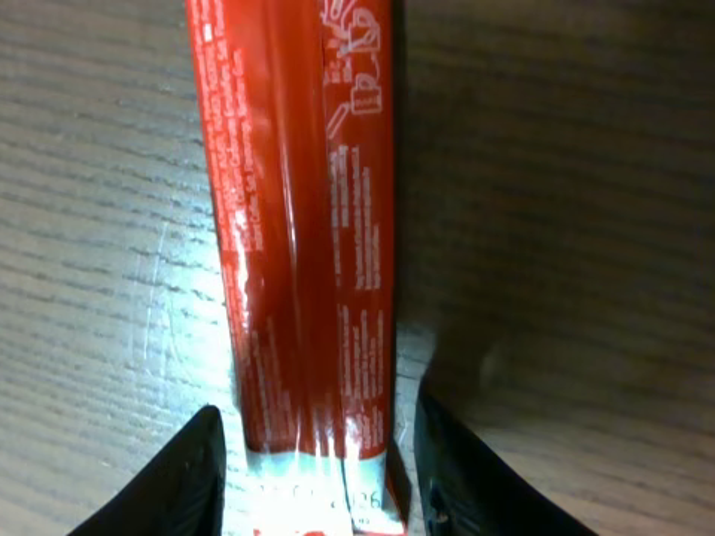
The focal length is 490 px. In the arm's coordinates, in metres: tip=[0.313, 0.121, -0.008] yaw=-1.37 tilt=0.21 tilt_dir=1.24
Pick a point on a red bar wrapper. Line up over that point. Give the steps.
Red bar wrapper: at (291, 54)
Spot straight below the gripper: (307, 442)
Error right in the image ≈ -0.001 m
Error up in the image ≈ 0.070 m
Image right, in the arm's axes = (cos(yaw), sin(yaw)) = (cos(-1.37), sin(-1.37)) = (0.199, -0.980)
Image up, in the arm's axes = (-sin(yaw), cos(yaw)) = (0.980, 0.199)
Move = error right * image right + error up * image up = -0.001 * (0.199, -0.980) + 0.070 * (0.980, 0.199) = (0.068, 0.015) m
Target = tip + move = (0.313, 0.121) + (0.068, 0.015) = (0.381, 0.136) m
Distance to move = sqrt(0.068^2 + 0.015^2) = 0.070 m
Lined up before the move (within 0.02 m)? 0.070 >= 0.02, so no
